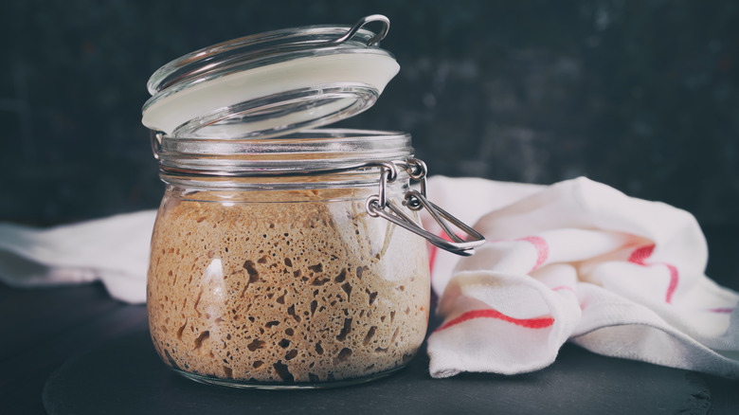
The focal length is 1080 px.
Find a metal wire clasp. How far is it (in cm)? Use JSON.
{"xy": [418, 204], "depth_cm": 43.2}
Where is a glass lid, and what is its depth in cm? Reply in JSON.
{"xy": [271, 83], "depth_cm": 41.3}
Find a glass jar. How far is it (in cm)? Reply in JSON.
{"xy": [285, 215], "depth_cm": 40.2}
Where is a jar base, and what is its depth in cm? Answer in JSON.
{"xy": [285, 386], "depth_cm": 40.7}
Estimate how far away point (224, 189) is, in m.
0.415
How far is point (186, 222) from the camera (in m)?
0.416
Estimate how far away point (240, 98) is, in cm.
41.7
